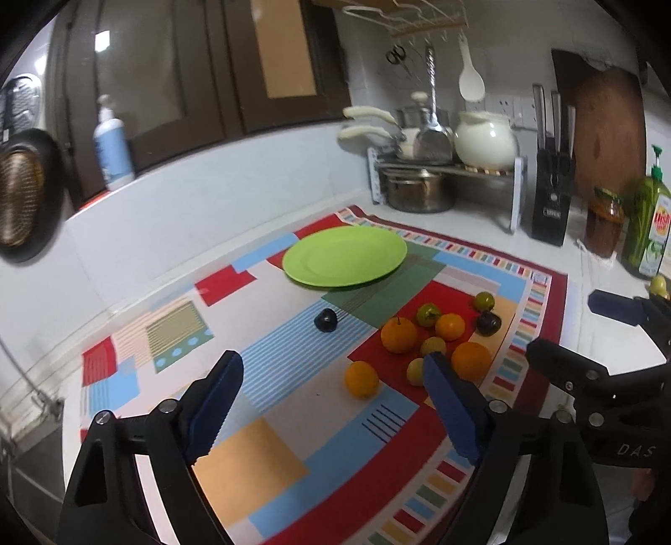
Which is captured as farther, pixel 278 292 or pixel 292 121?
pixel 292 121

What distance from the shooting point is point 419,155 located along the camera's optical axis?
539mm

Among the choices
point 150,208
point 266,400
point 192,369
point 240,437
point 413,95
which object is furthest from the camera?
point 413,95

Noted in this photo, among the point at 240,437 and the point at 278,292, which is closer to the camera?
the point at 240,437

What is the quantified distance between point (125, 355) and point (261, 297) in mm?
273

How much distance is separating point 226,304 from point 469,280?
15.42 inches

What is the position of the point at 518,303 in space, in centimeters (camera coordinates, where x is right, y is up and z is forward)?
(26.2, -2.7, 29.3)

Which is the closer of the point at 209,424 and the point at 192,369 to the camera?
the point at 209,424

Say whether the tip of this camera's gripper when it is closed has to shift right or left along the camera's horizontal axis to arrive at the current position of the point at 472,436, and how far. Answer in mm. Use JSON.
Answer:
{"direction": "right", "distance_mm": 41}

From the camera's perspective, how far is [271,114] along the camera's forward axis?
505 mm

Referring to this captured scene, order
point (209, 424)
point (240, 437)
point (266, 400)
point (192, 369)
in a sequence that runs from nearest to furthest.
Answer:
point (209, 424) < point (240, 437) < point (266, 400) < point (192, 369)

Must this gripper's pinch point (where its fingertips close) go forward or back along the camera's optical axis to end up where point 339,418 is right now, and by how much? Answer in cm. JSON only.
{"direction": "forward", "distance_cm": 8.8}

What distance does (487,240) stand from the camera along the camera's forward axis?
17.90 inches

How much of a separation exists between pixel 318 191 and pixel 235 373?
0.568 m

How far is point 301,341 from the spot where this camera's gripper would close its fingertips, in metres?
0.188

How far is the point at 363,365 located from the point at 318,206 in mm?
464

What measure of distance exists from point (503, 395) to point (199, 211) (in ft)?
1.776

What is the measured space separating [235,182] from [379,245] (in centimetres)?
30.9

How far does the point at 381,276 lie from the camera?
400mm

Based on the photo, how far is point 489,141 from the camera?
39.2cm

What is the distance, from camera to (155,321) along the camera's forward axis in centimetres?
38.4

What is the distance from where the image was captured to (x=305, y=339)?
315 mm

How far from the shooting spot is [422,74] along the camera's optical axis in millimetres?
483

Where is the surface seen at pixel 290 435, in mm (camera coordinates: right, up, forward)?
(-39, -140, 208)

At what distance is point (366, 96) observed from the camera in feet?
1.939

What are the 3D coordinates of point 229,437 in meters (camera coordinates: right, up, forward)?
(-0.102, -0.151, 0.208)

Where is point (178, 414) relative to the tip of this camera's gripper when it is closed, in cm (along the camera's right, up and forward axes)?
(-4.9, -0.7, -6.7)
